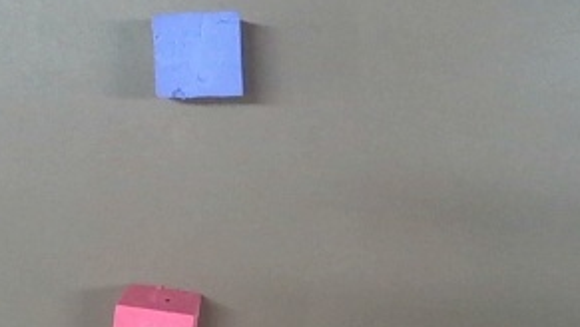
Operator: Want the purple-blue block at <198, 44> closer to the image centre? Push it from which side, left or right?
Robot: left
Operator: Which side edge of the image is the purple-blue block at <198, 44> not close to, left or right?
Robot: right
